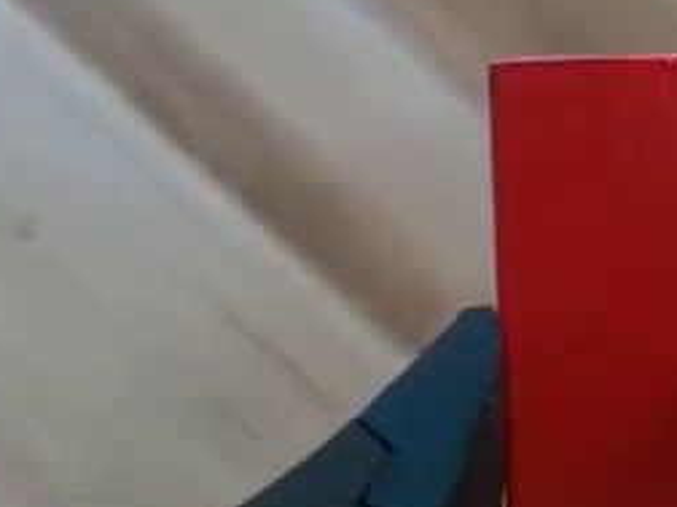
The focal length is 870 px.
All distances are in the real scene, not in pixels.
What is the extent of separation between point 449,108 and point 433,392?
0.093 metres

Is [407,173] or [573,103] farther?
[407,173]

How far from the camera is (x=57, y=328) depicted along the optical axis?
18.3 cm

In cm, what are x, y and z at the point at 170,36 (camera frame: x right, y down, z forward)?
(-3.1, -4.1, 17.4)

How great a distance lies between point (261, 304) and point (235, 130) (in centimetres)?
3.4

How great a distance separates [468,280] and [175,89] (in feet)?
0.217

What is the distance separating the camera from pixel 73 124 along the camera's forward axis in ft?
0.586

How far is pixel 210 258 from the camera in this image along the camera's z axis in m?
0.177

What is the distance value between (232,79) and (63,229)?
0.043 metres

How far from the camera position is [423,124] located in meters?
0.167

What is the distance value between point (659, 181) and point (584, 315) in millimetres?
16

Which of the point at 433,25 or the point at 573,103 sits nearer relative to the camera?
the point at 573,103

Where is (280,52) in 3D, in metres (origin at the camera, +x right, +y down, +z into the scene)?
(-0.010, -0.038, 0.171)

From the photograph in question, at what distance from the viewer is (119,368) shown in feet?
0.596

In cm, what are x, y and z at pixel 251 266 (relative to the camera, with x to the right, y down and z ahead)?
(-1.6, 0.2, 17.5)

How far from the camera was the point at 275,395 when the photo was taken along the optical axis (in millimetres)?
177

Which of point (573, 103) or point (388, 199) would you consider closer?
point (573, 103)

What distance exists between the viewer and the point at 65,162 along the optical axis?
0.589 ft

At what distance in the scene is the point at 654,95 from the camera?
8.6 cm

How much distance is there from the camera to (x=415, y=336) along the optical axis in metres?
0.171

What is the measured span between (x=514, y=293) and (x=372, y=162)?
81mm
